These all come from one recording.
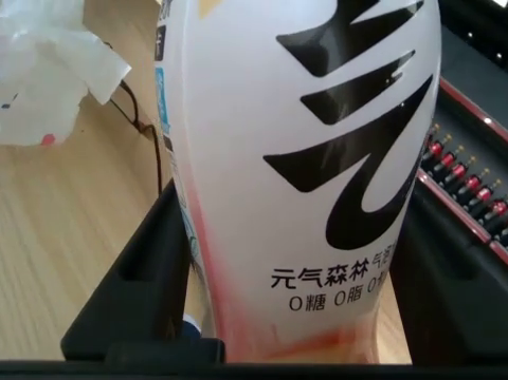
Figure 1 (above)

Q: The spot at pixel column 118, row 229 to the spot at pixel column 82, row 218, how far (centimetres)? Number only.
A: 3
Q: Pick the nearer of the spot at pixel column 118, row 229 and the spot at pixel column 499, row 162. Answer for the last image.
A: spot at pixel column 118, row 229
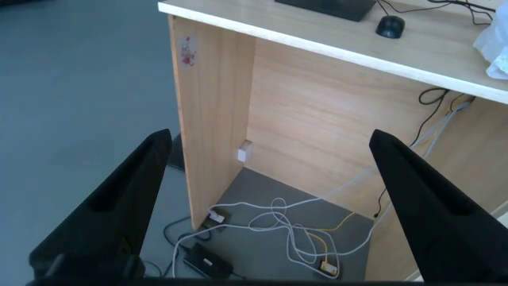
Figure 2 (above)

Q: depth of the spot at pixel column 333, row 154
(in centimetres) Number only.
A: 119
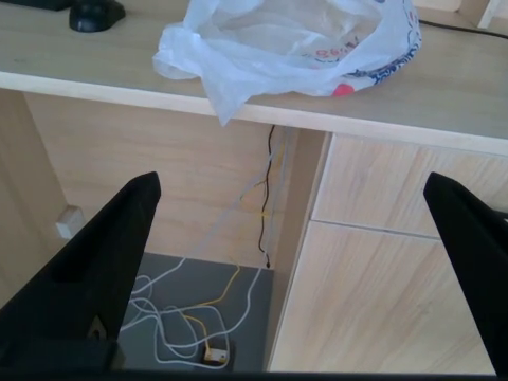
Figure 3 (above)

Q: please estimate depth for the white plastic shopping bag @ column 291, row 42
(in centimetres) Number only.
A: 46
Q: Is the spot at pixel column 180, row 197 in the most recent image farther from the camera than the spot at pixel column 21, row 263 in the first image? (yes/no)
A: yes
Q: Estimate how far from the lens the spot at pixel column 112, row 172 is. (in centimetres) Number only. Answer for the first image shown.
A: 39
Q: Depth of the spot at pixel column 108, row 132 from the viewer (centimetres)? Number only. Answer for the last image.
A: 101
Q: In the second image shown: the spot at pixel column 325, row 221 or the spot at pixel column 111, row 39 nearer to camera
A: spot at pixel column 325, row 221
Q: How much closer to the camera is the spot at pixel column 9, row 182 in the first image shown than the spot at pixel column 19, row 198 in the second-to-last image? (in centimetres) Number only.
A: 97
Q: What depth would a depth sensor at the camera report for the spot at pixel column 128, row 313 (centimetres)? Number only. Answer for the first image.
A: 7
